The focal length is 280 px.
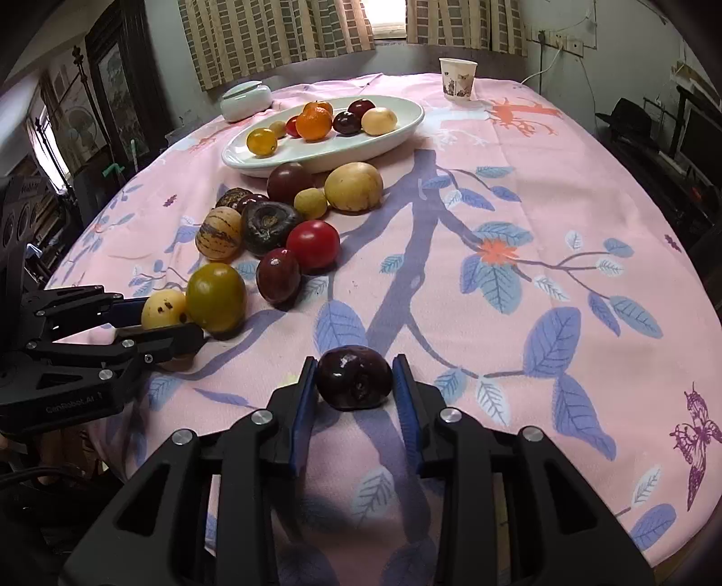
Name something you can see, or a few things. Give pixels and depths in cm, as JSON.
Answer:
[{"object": "dark plum", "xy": [353, 384], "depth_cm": 10.1}]

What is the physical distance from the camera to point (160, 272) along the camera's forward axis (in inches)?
8.01

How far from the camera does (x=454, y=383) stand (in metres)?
0.114

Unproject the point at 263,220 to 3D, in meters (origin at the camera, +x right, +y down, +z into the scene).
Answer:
(-0.065, -0.052, 0.180)

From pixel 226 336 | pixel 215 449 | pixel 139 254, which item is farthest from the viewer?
pixel 139 254

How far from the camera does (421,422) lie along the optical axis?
7.4 cm

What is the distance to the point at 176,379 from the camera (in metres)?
0.113

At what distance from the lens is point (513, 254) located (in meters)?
0.153

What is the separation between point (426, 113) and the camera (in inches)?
13.68

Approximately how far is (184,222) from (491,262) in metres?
0.292

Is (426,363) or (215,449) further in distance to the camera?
(426,363)

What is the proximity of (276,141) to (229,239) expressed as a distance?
0.191 meters

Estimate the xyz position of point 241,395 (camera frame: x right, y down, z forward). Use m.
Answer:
(-0.057, 0.049, 0.121)

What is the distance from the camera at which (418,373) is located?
0.121 meters

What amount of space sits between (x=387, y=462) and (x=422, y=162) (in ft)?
0.835

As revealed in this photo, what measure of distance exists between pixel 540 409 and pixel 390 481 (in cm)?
7.2

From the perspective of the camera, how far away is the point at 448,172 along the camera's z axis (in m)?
0.224

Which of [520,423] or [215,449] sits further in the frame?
[520,423]
